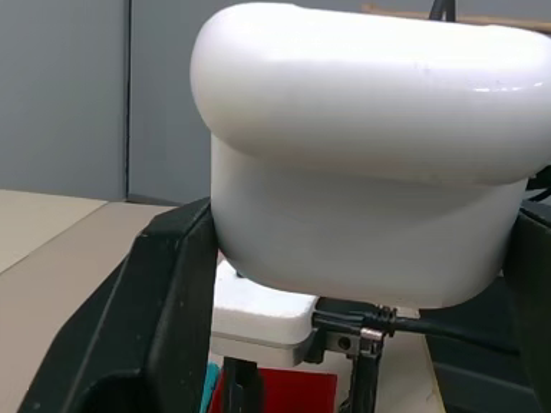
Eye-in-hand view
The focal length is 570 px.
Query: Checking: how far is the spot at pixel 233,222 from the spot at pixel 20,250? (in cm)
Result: I'd say 56.1 cm.
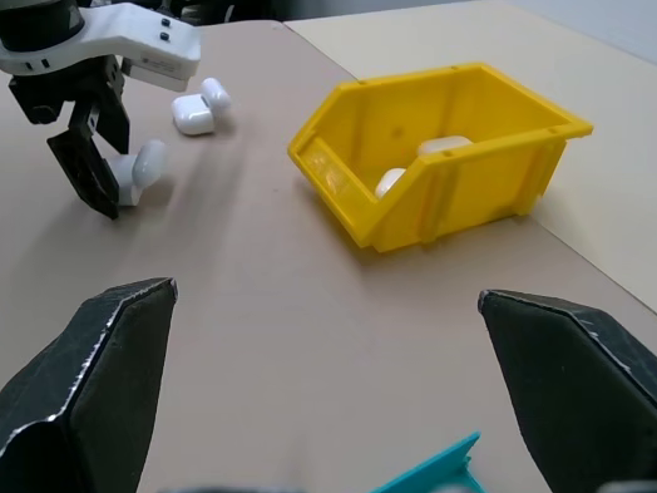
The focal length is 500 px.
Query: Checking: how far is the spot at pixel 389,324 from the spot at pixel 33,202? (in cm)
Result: I'd say 26.5 cm.
